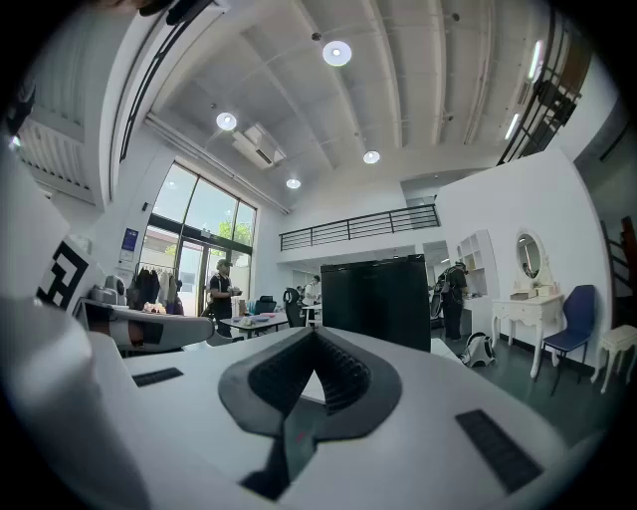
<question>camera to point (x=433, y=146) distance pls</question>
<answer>Depth: 394.9 cm.</answer>
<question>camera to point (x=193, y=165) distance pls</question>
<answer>Depth: 325.9 cm.</answer>
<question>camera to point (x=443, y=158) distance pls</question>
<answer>Depth: 380.7 cm.</answer>
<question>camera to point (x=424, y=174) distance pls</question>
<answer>Depth: 415.4 cm.</answer>
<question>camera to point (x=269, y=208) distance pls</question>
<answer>Depth: 582.8 cm.</answer>
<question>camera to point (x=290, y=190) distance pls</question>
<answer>Depth: 634.0 cm.</answer>
